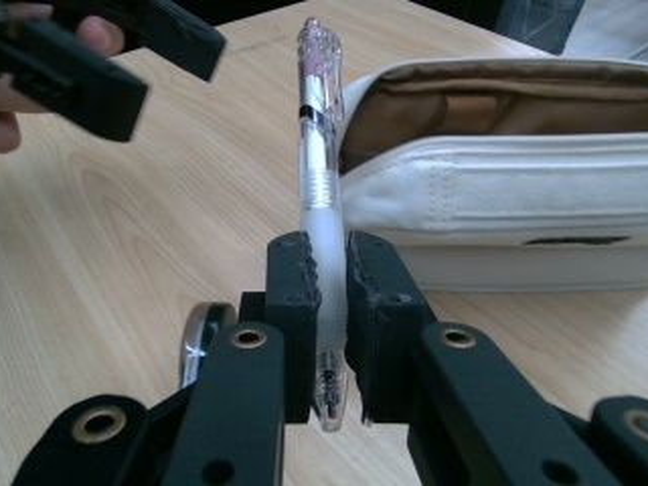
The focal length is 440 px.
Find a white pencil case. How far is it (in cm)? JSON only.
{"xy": [531, 167], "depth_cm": 16.2}
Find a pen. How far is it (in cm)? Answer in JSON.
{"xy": [318, 53], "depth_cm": 15.2}
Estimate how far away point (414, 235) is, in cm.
17.6
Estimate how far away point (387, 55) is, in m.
0.464
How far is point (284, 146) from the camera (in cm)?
35.3
